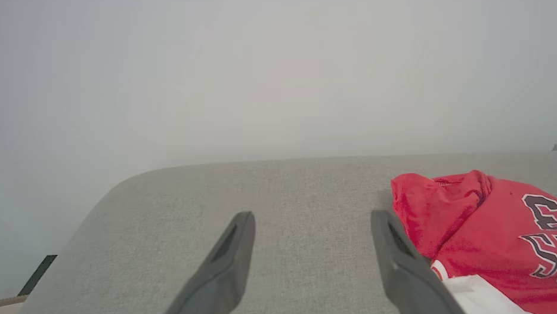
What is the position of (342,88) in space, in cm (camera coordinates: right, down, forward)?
(12.7, -13.7, 58.1)

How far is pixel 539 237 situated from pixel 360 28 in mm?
432

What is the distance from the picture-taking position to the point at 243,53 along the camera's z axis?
543mm

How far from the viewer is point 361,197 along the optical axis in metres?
0.386

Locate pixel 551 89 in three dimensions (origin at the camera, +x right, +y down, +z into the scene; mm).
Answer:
(634, -161, 597)

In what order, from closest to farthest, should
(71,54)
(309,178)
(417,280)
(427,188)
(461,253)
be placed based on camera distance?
(417,280) < (461,253) < (427,188) < (309,178) < (71,54)

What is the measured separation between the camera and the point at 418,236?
0.927 feet

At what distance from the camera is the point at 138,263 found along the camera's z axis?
1.144 feet

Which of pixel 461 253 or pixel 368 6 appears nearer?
pixel 461 253

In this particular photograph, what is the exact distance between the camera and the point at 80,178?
2.205 ft

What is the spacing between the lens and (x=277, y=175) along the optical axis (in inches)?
18.08

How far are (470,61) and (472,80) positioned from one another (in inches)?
1.76

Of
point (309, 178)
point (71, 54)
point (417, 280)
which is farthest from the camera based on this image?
point (71, 54)

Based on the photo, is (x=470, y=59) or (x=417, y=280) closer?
(x=417, y=280)

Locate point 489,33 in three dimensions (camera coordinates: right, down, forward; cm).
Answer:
(41.9, -24.9, 53.4)

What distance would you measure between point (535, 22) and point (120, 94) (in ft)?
2.696

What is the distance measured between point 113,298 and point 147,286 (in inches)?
1.37

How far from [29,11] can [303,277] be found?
58.9cm

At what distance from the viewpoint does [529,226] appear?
25.0 cm

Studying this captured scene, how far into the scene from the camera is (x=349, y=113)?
1.991 feet

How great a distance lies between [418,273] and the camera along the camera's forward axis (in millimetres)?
69

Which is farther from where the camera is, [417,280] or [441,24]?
[441,24]

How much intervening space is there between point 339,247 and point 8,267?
2.708 ft
